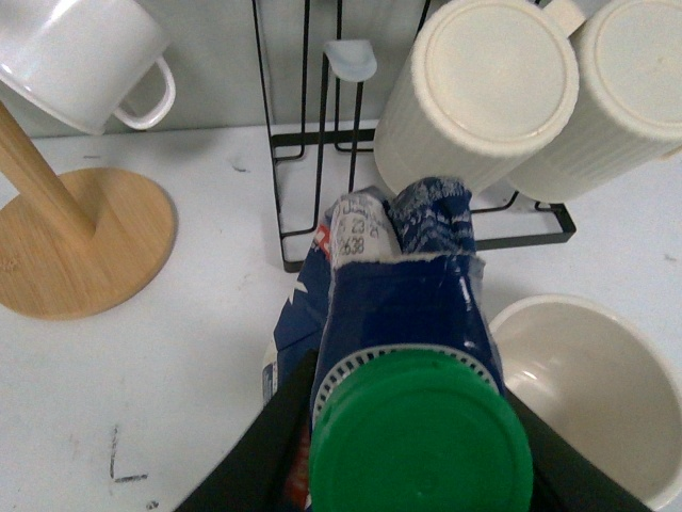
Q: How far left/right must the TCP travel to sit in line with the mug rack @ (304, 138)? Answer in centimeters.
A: Approximately 4.0 centimeters to the left.
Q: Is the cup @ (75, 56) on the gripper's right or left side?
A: Left, I think.
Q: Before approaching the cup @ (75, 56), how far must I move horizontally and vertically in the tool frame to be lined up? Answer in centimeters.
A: Shift 12.8 centimeters to the left and 5.5 centimeters up.
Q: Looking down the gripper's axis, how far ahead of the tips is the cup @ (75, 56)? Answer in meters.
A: Roughly 0.133 meters ahead of the tips.
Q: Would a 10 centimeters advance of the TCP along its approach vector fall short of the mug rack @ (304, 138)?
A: Yes.
